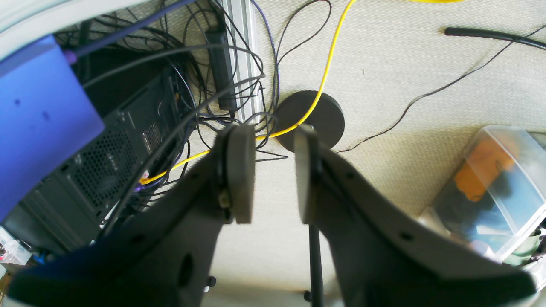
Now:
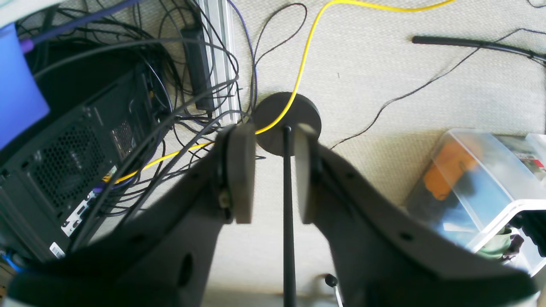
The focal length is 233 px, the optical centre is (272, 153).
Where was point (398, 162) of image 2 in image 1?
[426, 161]
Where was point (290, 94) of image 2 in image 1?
[314, 92]
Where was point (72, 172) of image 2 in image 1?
[109, 173]
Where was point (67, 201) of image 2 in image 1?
[105, 201]
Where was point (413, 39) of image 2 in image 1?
[445, 31]
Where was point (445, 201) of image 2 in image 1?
[479, 203]
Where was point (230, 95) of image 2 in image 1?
[253, 95]
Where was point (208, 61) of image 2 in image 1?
[232, 62]
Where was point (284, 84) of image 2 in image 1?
[307, 82]
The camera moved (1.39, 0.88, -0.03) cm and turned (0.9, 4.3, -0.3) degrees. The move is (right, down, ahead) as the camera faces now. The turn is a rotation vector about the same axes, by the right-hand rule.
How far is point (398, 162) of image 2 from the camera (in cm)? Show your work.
Same point in image 1: (426, 161)
Lens distortion: small
With the camera's turn undone = (426, 161) rotated by (-0.9, -4.3, 0.3) degrees = (402, 165)
Disparity in x = 402 − 398 = 4 px, too small to triangulate
Estimated depth ≈ 80.4 cm
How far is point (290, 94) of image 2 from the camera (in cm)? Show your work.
Same point in image 1: (314, 92)
Lens distortion: small
With the camera's turn undone = (314, 92) rotated by (-0.9, -4.3, 0.3) degrees = (296, 97)
Disparity in x = 296 − 290 = 6 px, too small to triangulate
Estimated depth ≈ 64.0 cm
